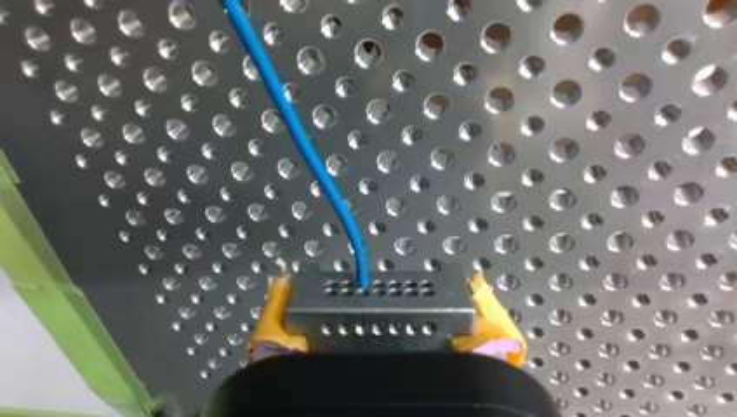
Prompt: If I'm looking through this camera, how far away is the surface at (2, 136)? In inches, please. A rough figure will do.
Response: About 9 in.

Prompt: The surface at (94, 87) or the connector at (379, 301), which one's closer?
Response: The connector at (379, 301) is in front.

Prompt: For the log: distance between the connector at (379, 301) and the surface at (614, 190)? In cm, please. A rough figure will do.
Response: Straight line: 11 cm.

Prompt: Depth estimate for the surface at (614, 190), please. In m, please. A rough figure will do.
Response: Roughly 0.18 m.

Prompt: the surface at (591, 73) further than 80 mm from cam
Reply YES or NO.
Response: YES.

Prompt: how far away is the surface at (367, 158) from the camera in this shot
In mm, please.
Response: It's about 193 mm away.

